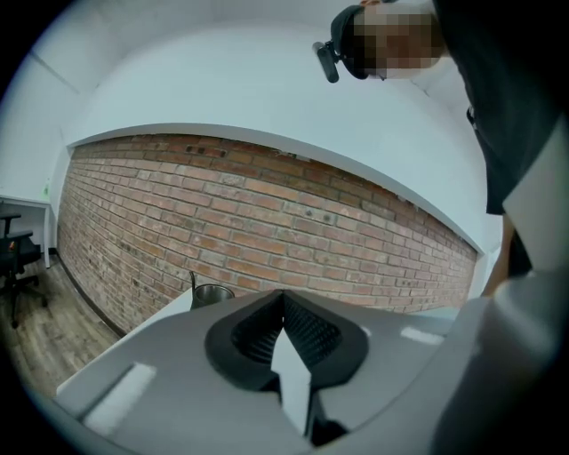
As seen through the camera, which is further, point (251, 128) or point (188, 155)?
point (188, 155)

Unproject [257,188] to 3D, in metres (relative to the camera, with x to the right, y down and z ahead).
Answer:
(-0.108, -0.160, 0.553)

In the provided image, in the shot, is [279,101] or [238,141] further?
[238,141]

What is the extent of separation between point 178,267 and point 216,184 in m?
0.415

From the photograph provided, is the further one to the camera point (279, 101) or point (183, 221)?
point (183, 221)

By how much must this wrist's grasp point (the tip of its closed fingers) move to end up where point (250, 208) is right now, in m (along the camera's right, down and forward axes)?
(-0.143, -0.129, 0.438)

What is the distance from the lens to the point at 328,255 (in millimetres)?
569

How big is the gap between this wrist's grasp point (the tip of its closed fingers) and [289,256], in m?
0.452

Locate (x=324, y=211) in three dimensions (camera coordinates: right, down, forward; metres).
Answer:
(0.185, -0.068, 0.573)

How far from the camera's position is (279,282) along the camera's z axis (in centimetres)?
54.7

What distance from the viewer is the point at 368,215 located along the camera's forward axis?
1.940ft

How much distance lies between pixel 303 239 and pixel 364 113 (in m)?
0.670

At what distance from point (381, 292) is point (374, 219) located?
1.329ft

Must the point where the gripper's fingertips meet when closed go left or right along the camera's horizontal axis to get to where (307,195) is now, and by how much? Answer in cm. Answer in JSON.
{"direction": "right", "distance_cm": 9.7}

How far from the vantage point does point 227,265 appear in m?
0.531

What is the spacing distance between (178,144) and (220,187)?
0.370 metres

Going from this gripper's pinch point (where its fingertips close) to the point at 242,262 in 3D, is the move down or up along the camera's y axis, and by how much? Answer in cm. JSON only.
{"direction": "down", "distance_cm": 9.7}

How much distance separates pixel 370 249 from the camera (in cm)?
58.7

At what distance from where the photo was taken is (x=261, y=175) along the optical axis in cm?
55.6

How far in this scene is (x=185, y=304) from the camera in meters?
0.379

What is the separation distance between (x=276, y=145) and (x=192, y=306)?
598 mm

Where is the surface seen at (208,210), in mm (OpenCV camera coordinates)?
(-319, -70, 532)

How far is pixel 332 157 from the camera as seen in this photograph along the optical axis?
0.478m

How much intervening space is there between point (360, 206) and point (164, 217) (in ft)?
3.047

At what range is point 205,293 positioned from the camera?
309mm
